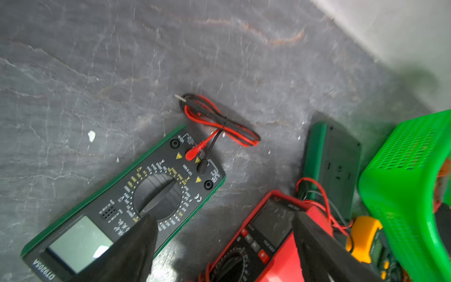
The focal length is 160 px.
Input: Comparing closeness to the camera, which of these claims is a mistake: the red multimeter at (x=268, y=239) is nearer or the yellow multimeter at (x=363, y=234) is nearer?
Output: the yellow multimeter is nearer
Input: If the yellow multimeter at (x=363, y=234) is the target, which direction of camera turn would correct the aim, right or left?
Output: right
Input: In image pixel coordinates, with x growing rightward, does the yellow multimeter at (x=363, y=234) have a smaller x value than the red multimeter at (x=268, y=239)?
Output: no
